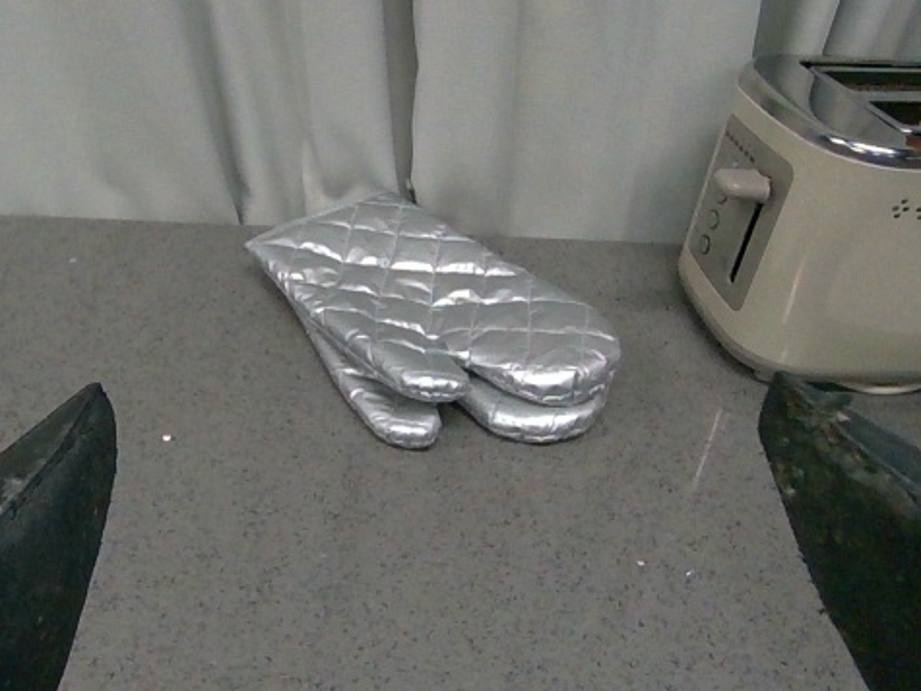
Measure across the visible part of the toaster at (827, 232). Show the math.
Physical size ≈ 22.4 cm
Opposite edges: (827, 61), (827, 379)
Apparent size = 379 − 61 = 318 px
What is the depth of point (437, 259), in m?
0.590
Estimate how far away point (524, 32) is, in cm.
59.1
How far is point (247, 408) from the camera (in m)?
0.502
